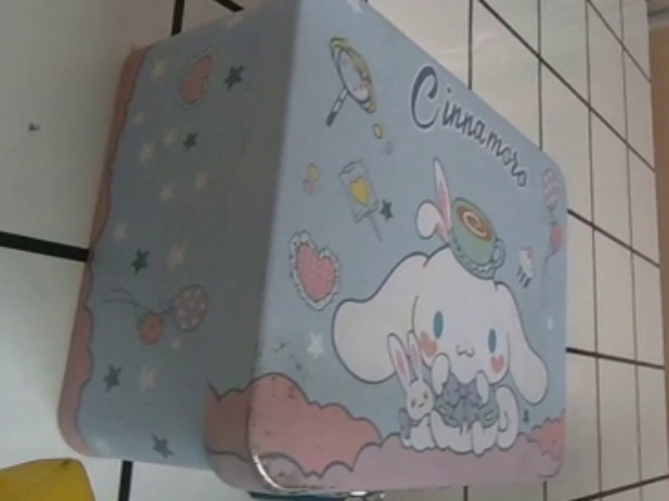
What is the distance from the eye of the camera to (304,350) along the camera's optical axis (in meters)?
0.168

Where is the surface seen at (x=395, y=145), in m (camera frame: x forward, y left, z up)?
(0.203, -0.017, 0.030)

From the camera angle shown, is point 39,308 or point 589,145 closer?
point 39,308

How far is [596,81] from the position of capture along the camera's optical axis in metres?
0.587

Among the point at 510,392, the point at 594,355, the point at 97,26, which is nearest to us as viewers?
the point at 97,26

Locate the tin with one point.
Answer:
[328,245]

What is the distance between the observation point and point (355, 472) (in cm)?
17.7

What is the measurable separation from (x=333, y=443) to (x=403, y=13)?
9.75 inches

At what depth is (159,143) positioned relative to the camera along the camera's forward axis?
203mm

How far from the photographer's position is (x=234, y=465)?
0.518ft

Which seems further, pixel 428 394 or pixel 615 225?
pixel 615 225

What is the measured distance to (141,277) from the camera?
19.3 cm

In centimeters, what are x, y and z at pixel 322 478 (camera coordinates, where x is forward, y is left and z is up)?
(16.9, 0.2, -5.2)

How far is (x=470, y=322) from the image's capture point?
0.229m

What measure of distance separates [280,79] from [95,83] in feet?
0.234

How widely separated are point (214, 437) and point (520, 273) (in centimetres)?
14.1

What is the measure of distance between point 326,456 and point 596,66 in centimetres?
51.9

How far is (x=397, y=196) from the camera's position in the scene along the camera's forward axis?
0.202 meters
